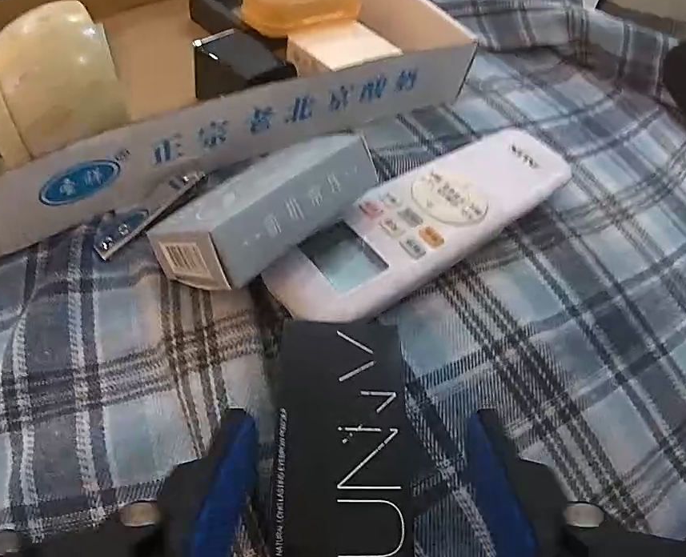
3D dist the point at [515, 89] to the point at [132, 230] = 22.6 cm
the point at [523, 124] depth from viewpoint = 24.4 cm
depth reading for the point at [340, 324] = 13.8 cm
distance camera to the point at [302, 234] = 14.2 cm
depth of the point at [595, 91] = 28.4 cm
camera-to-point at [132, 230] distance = 17.0 cm
